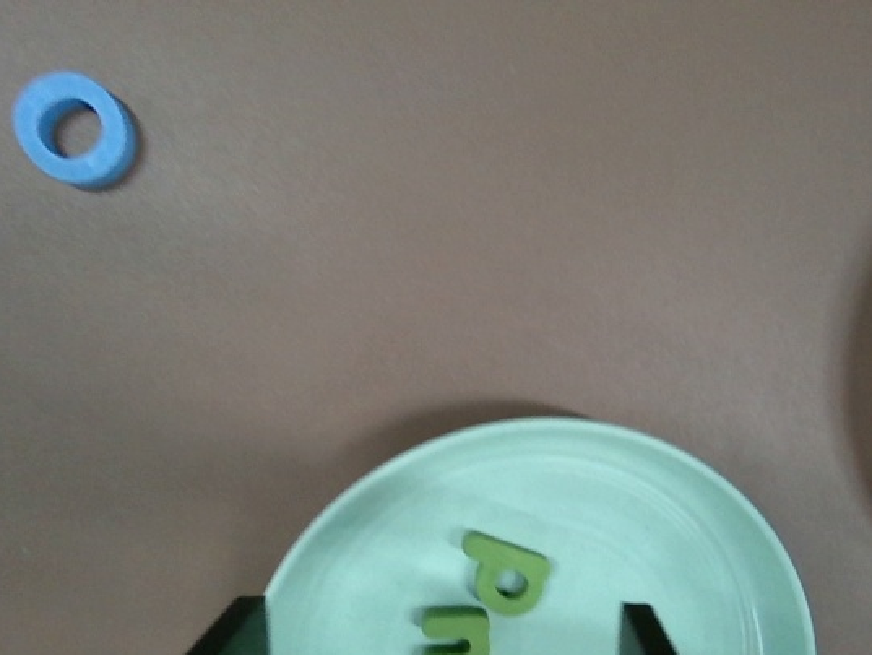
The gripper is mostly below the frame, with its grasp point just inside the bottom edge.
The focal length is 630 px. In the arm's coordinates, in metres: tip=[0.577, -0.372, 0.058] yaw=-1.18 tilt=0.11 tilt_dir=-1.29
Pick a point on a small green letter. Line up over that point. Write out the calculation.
Small green letter: pixel (502, 559)
Going straight down, the gripper lands at: (436, 557)
Offset right in the image ~ 0.023 m
Offset up in the image ~ 0.000 m
Image right, in the arm's axes = (cos(yaw), sin(yaw)) = (cos(-1.18), sin(-1.18)) = (0.381, -0.925)
Image up, in the arm's axes = (-sin(yaw), cos(yaw)) = (0.925, 0.381)
Move = offset right * image right + offset up * image up = 0.023 * (0.381, -0.925) + 0.000 * (0.925, 0.381) = (0.009, -0.021) m
Target = tip + move = (0.577, -0.372) + (0.009, -0.021) = (0.586, -0.393) m
Distance to move = sqrt(0.009**2 + (-0.021)**2) = 0.023 m
Lined up to begin with (within 0.02 m)? 0.023 >= 0.02, so no
